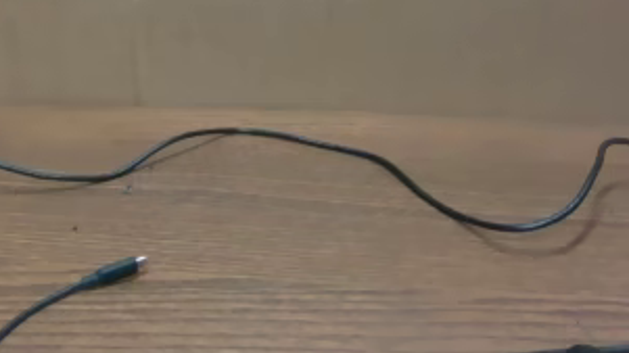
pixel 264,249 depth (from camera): 44.1 centimetres
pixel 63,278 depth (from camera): 40.3 centimetres
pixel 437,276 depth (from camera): 42.7 centimetres
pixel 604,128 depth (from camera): 62.3 centimetres
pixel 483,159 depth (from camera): 56.2 centimetres
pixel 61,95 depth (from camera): 63.4 centimetres
